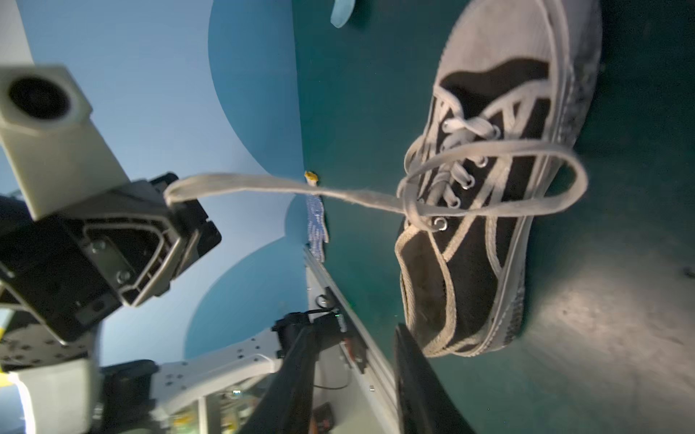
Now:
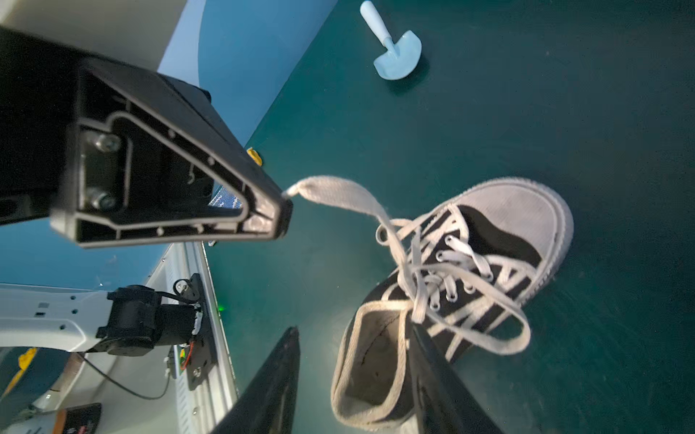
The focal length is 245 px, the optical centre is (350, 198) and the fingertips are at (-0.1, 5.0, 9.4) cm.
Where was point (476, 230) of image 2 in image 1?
[470, 92]
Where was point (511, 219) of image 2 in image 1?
[490, 48]
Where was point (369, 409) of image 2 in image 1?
[437, 335]
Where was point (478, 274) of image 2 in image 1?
[481, 139]
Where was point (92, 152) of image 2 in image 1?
[96, 256]
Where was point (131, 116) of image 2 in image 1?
[90, 225]
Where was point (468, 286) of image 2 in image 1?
[479, 160]
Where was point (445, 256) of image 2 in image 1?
[446, 146]
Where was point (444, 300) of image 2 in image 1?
[463, 192]
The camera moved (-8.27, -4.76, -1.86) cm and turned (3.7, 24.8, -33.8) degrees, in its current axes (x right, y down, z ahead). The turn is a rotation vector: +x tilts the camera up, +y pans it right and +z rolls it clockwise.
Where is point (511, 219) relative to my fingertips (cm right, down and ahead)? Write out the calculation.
Match in image 1: (490, 48)
Lens distortion: small
Without the rotation = (490, 48) rotated by (-3.7, -24.8, 33.8) degrees = (416, 147)
Disparity in x = 416 - 511 = -95 px
Pixels from centre = 416 - 350 = 66 px
Depth = (focal length * move right - pixels from centre * move ahead) / disparity = (245 * (-8.27) - 66 * (-1.86)) / (-95) = (-2026.15 - (-122.76)) / (-95) = -1903.39 / (-95) = 20.0 cm
Right of the camera = (x - centre x) * depth / focal length = (511 - 350) * 20.0 / 245 = 13.1 cm
Down from the camera = (y - centre y) * depth / focal length = (219 - 198) * 20.0 / 245 = 1.7 cm
Offset = (right, down, depth) - fingertips = (13.1, 1.7, 20.0) - (-0.1, 5.0, 9.4) = (13.2, -3.3, 10.6) cm
Would closing now pinch that exact spot? no
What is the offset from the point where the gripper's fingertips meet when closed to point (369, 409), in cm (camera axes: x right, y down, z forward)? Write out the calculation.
Match in image 1: (437, 335)
Lens distortion: small
Without the rotation = (437, 335) rotated by (-3.7, -24.8, 33.8) degrees = (235, 354)
Disparity in x = 235 - 369 = -134 px
Pixels from centre = 235 - 350 = -115 px
Depth = (focal length * move right - pixels from centre * move ahead) / disparity = (245 * (-8.27) - (-115) * (-1.86)) / (-134) = (-2026.15 - 213.9) / (-134) = -2240.05 / (-134) = 16.7 cm
Right of the camera ≈ 1.3 cm
Down from the camera ≈ 13.6 cm
Offset = (right, down, depth) - fingertips = (1.3, 13.6, 16.7) - (-0.1, 5.0, 9.4) = (1.4, 8.6, 7.3) cm
Would closing now pinch that exact spot? no
